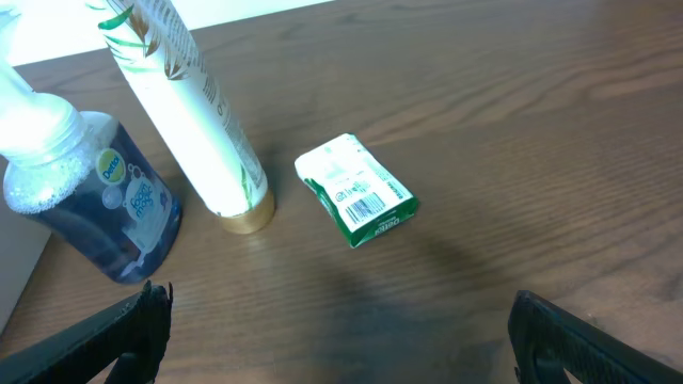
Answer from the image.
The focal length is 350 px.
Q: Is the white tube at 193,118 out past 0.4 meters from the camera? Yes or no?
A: No
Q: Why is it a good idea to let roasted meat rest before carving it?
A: Resting lets the juices settle back into the meat, so less runs out when it is cut.
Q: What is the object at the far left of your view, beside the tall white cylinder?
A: A bottle of blue liquid
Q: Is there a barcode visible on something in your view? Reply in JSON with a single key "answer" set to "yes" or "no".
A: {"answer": "yes"}
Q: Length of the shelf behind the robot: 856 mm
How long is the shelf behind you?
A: The shelf behind me is 856 mm long.
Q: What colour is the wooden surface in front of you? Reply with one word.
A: Brown
